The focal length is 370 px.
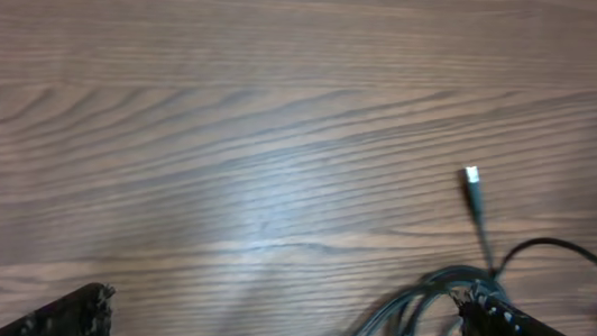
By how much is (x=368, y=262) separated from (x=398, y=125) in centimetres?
12.0

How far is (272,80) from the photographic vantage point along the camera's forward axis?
0.990ft

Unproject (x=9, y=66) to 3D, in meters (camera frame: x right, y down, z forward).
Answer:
(-0.208, -0.073, 0.258)

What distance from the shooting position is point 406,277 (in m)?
0.290

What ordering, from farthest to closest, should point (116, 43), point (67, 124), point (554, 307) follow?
point (554, 307), point (116, 43), point (67, 124)

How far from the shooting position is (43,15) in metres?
0.272

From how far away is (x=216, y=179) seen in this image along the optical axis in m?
0.273

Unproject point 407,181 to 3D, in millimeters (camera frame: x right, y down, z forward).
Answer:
(92, 12, 309)

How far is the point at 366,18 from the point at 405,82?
0.069m

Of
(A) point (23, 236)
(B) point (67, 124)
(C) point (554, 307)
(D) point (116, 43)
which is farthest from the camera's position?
(C) point (554, 307)

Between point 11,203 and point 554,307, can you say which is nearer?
point 11,203

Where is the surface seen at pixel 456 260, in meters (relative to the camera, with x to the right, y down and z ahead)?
(0.132, 0.077, 0.303)

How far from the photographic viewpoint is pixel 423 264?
296mm

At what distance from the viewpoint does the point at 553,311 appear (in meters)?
0.313

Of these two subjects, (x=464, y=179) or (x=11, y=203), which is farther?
(x=464, y=179)

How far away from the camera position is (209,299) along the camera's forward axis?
25.3 cm

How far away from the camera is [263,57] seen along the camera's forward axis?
30.5 cm

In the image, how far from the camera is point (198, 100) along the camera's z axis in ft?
0.932

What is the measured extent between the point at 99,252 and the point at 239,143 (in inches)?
4.93

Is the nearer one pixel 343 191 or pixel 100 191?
pixel 100 191

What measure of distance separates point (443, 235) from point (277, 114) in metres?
0.171

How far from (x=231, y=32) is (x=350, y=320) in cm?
24.9

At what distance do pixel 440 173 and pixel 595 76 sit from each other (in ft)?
0.728
